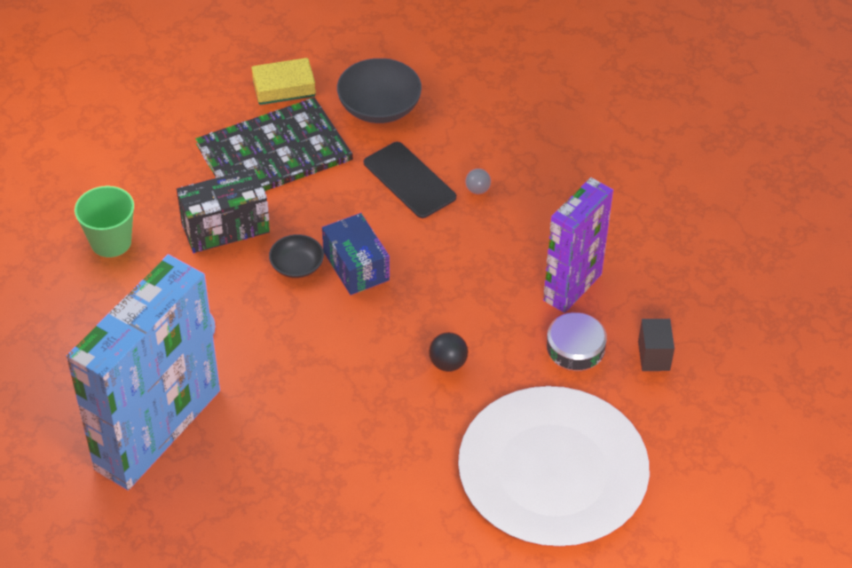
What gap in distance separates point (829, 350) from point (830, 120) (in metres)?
0.48

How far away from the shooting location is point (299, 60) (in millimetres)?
2861

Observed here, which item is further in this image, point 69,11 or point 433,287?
point 69,11

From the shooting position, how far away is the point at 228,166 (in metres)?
2.73

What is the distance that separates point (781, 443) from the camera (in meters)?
2.42

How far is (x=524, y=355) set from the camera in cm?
251.9

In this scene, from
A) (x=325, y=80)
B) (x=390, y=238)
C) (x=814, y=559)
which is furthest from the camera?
(x=325, y=80)

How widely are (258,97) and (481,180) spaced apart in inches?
16.06

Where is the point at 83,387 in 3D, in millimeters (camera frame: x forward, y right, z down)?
(2220, -436, 132)

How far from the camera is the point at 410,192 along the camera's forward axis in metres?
2.71

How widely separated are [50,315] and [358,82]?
65.3 cm

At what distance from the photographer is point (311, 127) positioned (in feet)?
9.16

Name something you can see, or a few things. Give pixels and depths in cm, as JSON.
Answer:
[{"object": "box", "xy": [577, 244], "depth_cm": 246.5}, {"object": "bowl", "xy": [296, 256], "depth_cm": 263.0}]

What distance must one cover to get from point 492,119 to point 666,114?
0.29 m

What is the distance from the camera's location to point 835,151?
109.80 inches

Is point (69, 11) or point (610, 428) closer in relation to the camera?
point (610, 428)

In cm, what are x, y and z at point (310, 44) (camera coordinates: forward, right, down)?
(293.5, -19.5, -40.3)

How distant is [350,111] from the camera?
9.133ft
